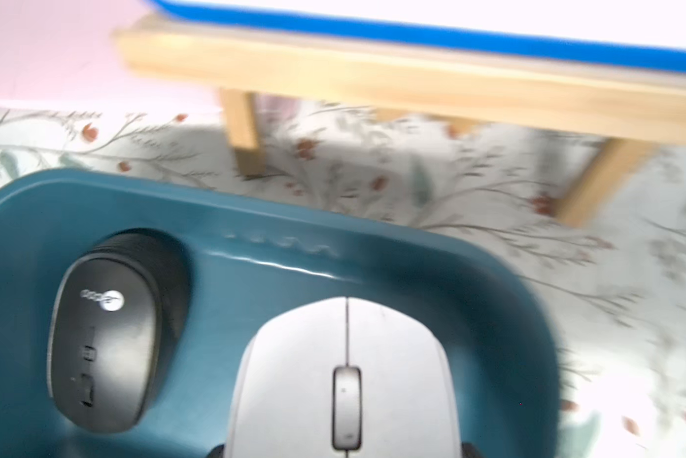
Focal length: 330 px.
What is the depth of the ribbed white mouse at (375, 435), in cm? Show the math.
True span ≈ 5.4 cm
Endpoints: (227, 435), (459, 435)
Span in pixels = 459 - 227 = 232 px
Depth = focal length · true span / span in pixels = 330 · 5.4 / 232 = 7.7 cm
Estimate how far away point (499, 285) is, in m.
0.122
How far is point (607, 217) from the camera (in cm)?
18.4
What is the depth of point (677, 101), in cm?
9.8
